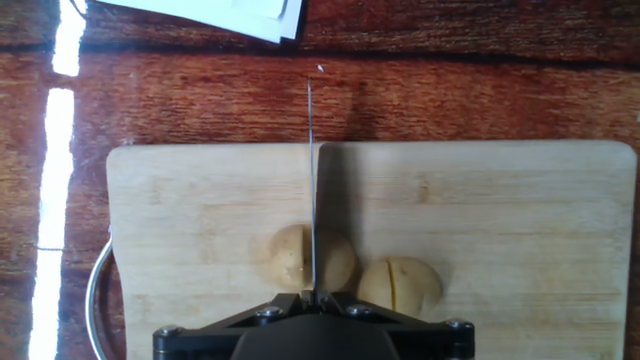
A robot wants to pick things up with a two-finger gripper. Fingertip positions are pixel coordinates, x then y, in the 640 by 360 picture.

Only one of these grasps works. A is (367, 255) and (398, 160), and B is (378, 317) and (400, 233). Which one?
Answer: B

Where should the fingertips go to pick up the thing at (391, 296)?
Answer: [[389, 313], [416, 243]]

